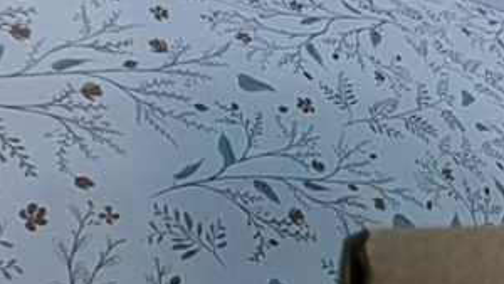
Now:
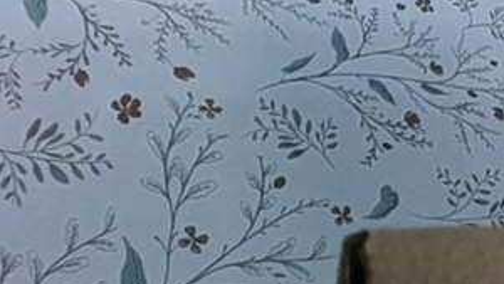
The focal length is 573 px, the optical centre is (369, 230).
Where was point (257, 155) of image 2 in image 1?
[153, 257]
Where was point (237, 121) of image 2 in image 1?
[134, 226]
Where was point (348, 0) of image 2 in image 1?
[234, 106]
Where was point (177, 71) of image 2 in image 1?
[78, 181]
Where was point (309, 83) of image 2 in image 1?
[199, 187]
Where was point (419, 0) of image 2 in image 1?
[300, 102]
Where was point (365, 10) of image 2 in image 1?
[250, 115]
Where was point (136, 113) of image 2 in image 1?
[42, 221]
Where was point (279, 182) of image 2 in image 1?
[174, 281]
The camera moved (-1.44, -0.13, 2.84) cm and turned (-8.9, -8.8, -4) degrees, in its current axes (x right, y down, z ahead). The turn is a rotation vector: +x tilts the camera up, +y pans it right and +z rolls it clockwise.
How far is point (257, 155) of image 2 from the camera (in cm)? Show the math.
Match in image 1: (153, 257)
Lens distortion: too large to triangulate
Depth by eye ≈ 30.2 cm
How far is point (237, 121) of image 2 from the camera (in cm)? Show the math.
Match in image 1: (134, 226)
Lens distortion: too large to triangulate
Depth by eye ≈ 30.3 cm
